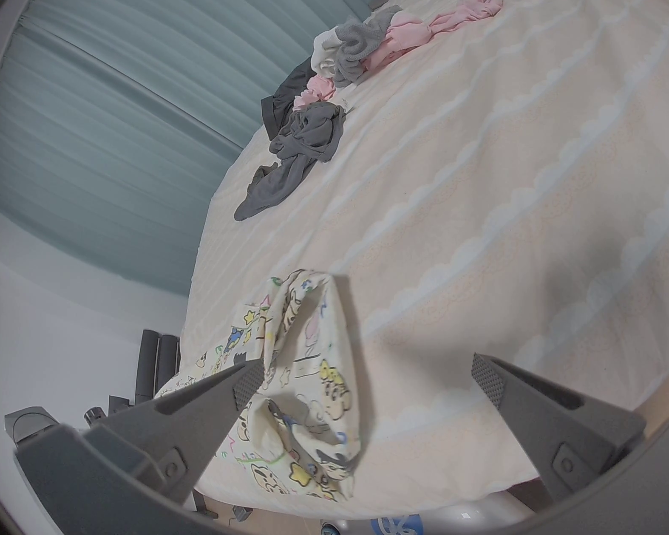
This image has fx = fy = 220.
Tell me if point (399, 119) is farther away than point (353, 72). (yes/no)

no

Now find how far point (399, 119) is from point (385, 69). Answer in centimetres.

I get 19.7 centimeters.

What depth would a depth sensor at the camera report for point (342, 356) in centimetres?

The camera is 16.4 centimeters from point (342, 356).

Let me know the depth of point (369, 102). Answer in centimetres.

Estimated at 29.6 centimeters.

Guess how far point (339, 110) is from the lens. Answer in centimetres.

Somewhere near 32.2 centimeters.

